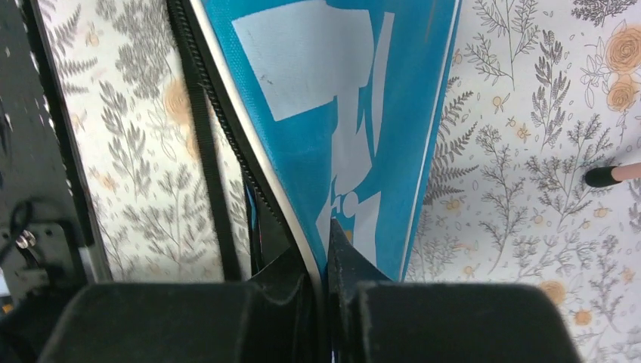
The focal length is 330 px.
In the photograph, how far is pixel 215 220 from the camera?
1.069ft

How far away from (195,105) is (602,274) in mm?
468

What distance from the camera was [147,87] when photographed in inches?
11.49

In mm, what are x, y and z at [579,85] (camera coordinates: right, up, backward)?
(244, 96, -309)

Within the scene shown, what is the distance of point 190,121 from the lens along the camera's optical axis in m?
0.301

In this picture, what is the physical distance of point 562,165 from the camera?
32.8 centimetres

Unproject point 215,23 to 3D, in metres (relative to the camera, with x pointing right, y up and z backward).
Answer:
(-0.027, 0.040, -0.080)

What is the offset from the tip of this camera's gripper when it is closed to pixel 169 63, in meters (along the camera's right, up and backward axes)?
(-0.136, 0.126, -0.138)

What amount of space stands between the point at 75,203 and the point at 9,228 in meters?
0.066

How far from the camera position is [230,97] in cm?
8.4

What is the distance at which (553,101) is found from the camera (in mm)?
312

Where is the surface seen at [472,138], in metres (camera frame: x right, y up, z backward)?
(0.145, 0.045, -0.317)

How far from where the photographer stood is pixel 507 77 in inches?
11.98

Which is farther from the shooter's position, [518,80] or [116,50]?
[518,80]

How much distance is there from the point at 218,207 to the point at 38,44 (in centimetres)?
20.7

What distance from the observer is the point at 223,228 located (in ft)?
1.077

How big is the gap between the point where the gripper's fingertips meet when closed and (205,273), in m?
0.238

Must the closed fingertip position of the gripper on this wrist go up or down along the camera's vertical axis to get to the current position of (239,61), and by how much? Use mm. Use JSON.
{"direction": "up", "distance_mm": 50}

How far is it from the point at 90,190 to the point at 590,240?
0.520 metres

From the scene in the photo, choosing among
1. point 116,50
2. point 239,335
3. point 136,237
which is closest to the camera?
point 239,335

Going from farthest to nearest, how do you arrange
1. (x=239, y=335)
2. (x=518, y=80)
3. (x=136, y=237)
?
(x=136, y=237)
(x=518, y=80)
(x=239, y=335)

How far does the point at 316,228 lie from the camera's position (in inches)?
4.07

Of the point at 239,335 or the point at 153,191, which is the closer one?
the point at 239,335

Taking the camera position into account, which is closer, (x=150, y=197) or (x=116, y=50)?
(x=116, y=50)

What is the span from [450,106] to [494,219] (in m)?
0.129

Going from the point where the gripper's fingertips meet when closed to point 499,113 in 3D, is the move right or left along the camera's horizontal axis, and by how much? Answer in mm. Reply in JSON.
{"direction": "right", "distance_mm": 170}

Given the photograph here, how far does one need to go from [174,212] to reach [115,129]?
9.3 centimetres
